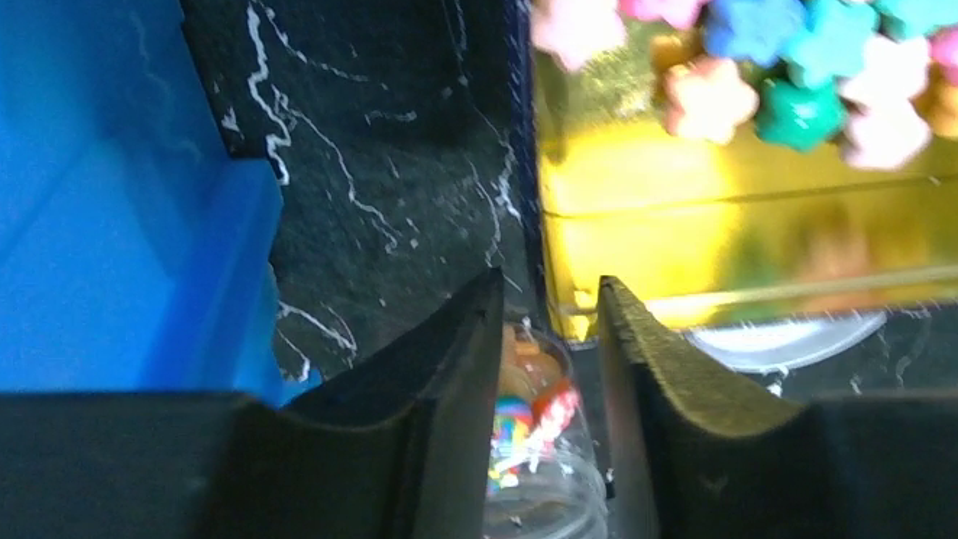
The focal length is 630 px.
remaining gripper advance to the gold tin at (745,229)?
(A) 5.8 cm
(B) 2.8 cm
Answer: (B) 2.8 cm
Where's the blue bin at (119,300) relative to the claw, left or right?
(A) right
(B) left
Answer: (B) left
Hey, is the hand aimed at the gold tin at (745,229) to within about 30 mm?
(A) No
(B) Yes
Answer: (A) No
